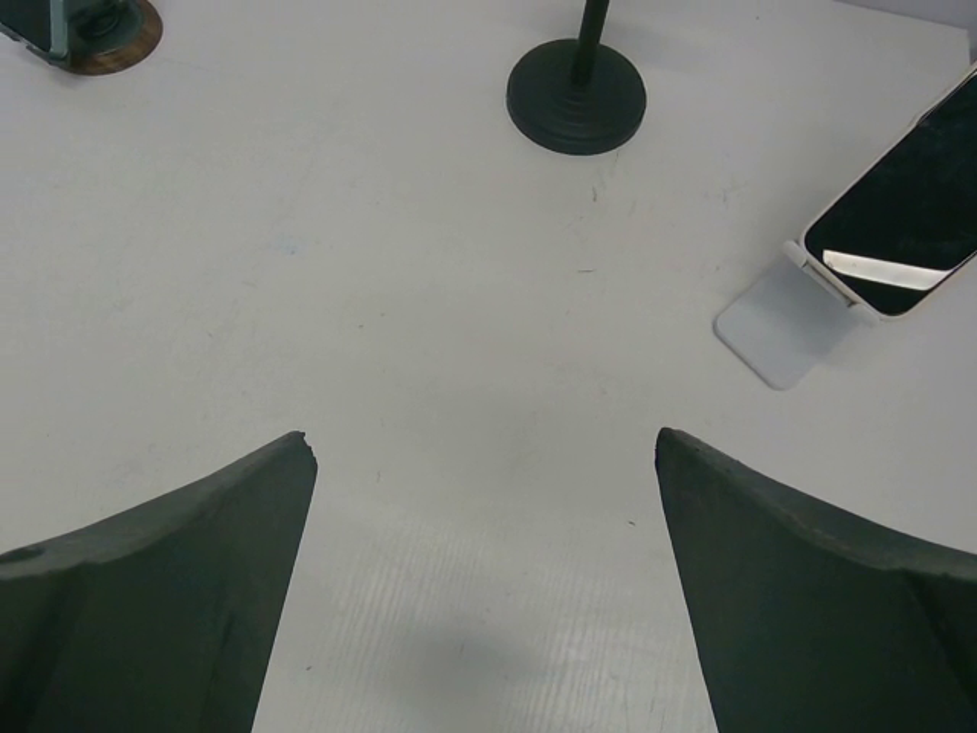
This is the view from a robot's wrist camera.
Input: In a left-right mirrored copy of this photo, which side shows the dark phone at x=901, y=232, right or left?
Output: Left.
Input: If you stood in front of the camera looking at it, would the dark phone be on your left?
Output: Yes.
Input: If the robot kept only the left half of the image, would the white stand at x=785, y=324 still be visible?
Output: No.
